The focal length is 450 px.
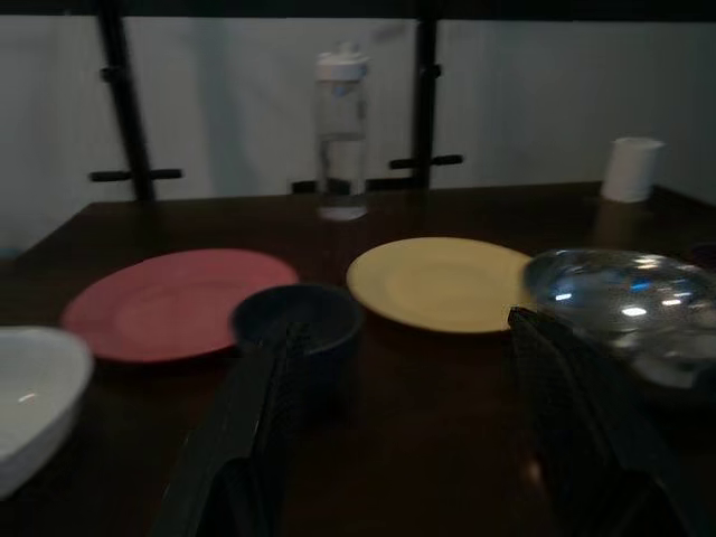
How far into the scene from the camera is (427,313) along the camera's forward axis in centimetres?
42.7

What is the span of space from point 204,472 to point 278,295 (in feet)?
0.926

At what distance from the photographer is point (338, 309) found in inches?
13.27

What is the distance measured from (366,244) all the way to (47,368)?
366mm

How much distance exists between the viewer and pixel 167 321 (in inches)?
16.20

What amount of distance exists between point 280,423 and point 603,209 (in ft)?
2.489

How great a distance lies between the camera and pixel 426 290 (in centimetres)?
47.2

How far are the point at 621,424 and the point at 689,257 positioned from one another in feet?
1.949

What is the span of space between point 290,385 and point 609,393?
0.184 ft

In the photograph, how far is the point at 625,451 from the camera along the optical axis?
6.7cm

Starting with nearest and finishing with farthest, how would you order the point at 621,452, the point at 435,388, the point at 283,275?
the point at 621,452 → the point at 435,388 → the point at 283,275

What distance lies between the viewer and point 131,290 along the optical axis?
1.490 ft

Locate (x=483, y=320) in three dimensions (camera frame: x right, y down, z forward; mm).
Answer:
(111, 51, 412)

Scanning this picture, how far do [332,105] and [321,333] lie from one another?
14.41 inches

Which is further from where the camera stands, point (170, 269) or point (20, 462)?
point (170, 269)

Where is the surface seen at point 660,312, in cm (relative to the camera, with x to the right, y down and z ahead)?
(22.5, 3.6, 34.1)

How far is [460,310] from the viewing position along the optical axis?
0.433m

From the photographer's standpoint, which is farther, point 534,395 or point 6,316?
point 6,316

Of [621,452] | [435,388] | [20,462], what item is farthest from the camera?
[435,388]

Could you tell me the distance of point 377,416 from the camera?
1.016 feet

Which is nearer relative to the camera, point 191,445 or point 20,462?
point 191,445

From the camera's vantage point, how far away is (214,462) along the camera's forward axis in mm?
66

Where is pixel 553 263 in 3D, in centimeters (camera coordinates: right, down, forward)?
(16.2, -0.1, 38.3)
